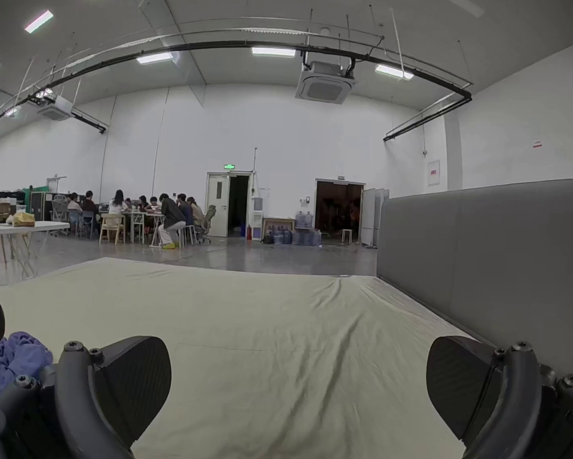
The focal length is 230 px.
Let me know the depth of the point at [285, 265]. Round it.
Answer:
400 cm
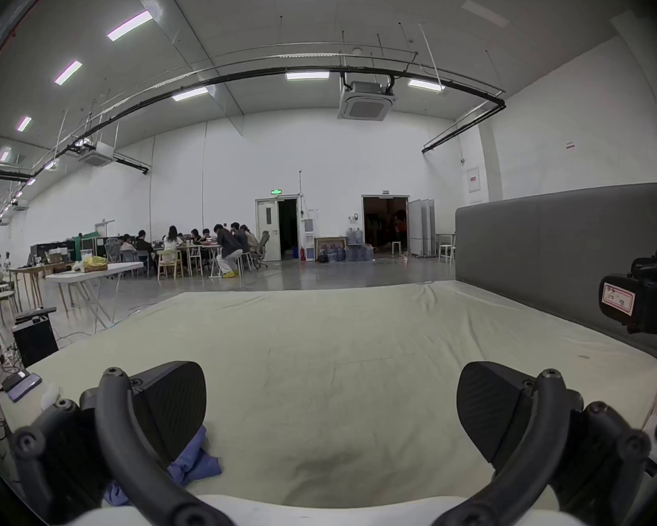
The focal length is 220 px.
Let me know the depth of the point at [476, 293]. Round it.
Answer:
107 cm
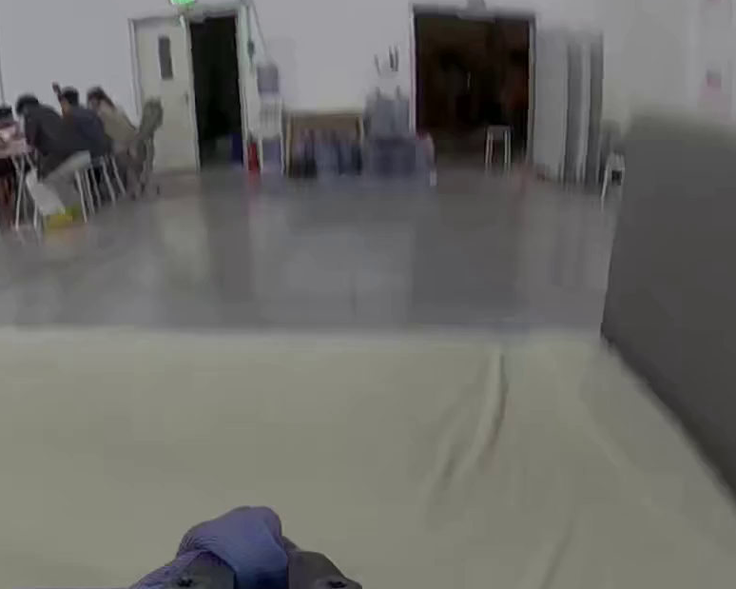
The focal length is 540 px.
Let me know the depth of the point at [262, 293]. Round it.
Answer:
283 cm
